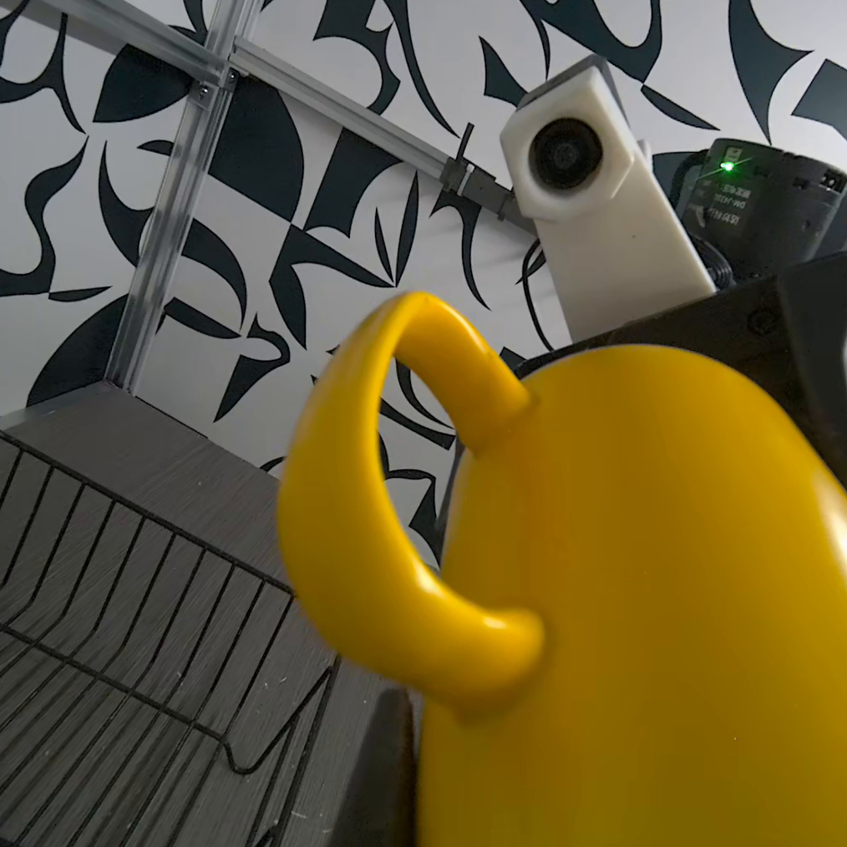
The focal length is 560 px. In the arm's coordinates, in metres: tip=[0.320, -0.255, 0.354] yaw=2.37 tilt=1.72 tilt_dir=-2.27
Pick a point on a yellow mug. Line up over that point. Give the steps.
Yellow mug: at (719, 737)
Spot straight below the gripper: below the image
Error right in the image ~ 0.012 m
Error up in the image ~ -0.034 m (measured in the arm's xy plane; from this camera angle, the point appears above the landing spot)
Image right, in the arm's axes = (cos(yaw), sin(yaw)) = (cos(2.37), sin(2.37)) = (-0.717, 0.697)
Image up, in the arm's axes = (-sin(yaw), cos(yaw)) = (-0.697, -0.717)
Move = error right * image right + error up * image up = 0.012 * (-0.717, 0.697) + (-0.034) * (-0.697, -0.717) = (0.015, 0.033) m
Target = tip + move = (0.320, -0.255) + (0.015, 0.033) = (0.335, -0.222) m
Distance to move = sqrt(0.015**2 + 0.033**2) = 0.036 m
Already lined up (within 0.02 m)? 0.036 >= 0.02, so no
